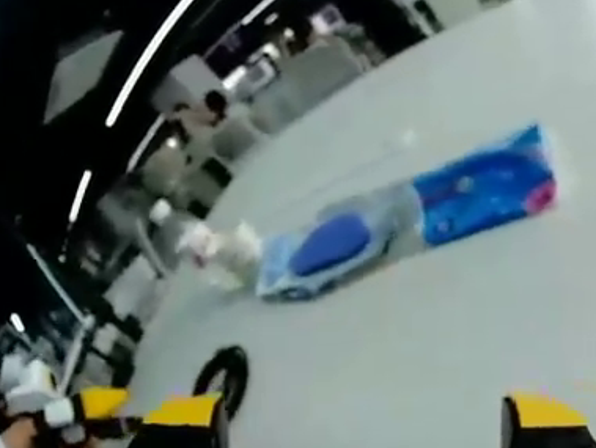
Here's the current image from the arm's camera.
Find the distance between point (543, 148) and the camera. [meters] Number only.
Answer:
0.21
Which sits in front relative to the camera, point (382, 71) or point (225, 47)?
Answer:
point (382, 71)
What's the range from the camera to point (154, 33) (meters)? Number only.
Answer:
3.64
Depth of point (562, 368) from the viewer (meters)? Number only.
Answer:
0.13
